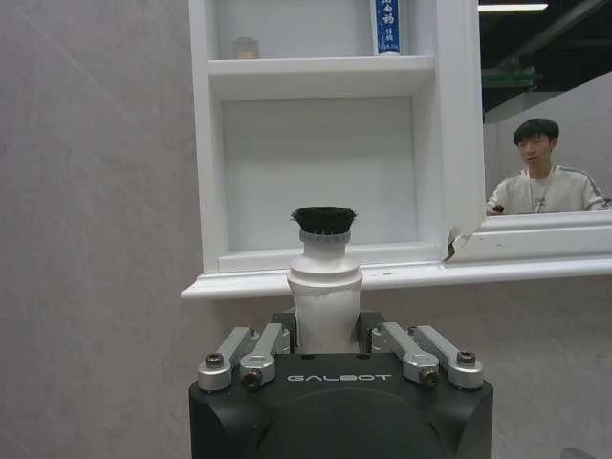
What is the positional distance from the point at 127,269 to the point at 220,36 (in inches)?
13.39

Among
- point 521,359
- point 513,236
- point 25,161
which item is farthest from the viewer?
point 521,359

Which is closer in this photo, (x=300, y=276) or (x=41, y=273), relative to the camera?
(x=300, y=276)

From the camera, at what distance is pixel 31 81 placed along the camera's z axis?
1.612 feet

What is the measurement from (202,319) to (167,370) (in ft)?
0.281

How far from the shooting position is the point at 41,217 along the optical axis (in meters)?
0.497

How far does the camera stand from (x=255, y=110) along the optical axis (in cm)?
51.1

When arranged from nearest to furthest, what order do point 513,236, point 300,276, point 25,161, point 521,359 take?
point 300,276 < point 513,236 < point 25,161 < point 521,359

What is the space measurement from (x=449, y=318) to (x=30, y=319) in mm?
581

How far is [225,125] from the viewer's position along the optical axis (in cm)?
50.8

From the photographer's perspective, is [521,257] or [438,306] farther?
[438,306]

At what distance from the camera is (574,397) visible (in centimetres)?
55.0

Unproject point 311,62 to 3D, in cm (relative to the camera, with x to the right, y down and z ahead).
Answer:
(0.2, -19.5, 42.5)

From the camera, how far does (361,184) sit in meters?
0.525

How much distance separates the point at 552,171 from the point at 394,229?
0.683 feet

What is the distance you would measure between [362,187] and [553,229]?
235 mm

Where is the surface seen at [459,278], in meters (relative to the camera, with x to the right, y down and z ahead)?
(0.167, 0.050, 0.414)

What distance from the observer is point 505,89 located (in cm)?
45.6

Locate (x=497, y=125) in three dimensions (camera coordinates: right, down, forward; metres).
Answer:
(0.233, -0.134, 0.459)

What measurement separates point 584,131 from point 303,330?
0.476 meters

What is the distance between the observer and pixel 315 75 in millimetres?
433

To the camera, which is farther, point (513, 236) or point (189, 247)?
point (189, 247)

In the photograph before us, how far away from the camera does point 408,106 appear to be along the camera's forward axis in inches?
20.63
